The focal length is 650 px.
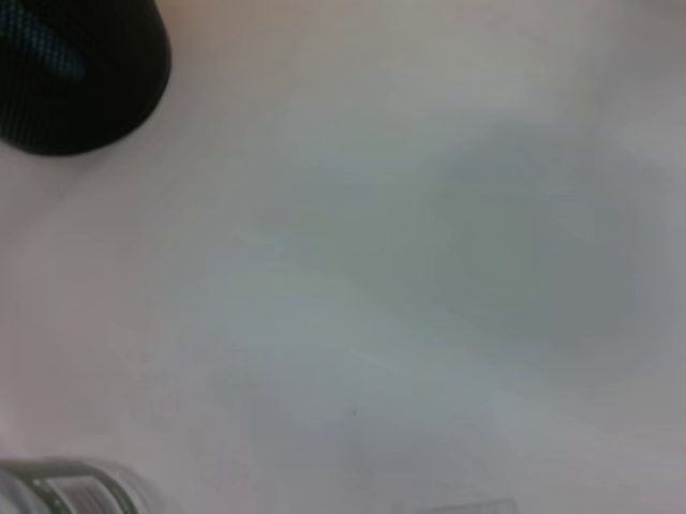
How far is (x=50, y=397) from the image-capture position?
0.22 metres

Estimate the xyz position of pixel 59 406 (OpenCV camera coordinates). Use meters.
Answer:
(-0.092, 0.049, 0.221)

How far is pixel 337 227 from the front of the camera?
0.24 m

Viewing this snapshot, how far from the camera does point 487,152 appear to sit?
0.25m

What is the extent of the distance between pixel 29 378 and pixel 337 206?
0.12 metres

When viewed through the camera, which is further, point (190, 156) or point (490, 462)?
point (190, 156)

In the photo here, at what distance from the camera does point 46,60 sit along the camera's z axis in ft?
0.65

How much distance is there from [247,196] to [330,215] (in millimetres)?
32

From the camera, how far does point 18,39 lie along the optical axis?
0.19m

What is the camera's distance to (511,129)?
9.89 inches

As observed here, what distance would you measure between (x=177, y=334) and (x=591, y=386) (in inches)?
5.60

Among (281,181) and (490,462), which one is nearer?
(490,462)

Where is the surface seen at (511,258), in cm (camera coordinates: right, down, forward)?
(6.4, 0.0, 23.6)

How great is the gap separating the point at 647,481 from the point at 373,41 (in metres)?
0.19

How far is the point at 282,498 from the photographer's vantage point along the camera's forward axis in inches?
8.34

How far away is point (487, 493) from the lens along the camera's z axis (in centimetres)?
21.2

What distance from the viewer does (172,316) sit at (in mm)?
230

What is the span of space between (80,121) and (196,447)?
119 millimetres

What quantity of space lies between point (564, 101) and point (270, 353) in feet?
0.49

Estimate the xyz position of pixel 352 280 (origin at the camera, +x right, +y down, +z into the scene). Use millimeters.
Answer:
(6, 7, 234)

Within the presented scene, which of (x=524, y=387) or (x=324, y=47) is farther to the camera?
(x=324, y=47)
